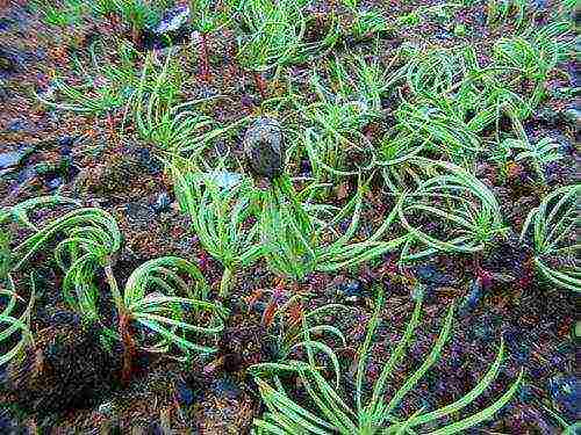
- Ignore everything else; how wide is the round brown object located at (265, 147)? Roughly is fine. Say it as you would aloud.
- One centimetre
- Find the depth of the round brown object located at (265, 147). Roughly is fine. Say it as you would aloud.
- Twenty-one centimetres
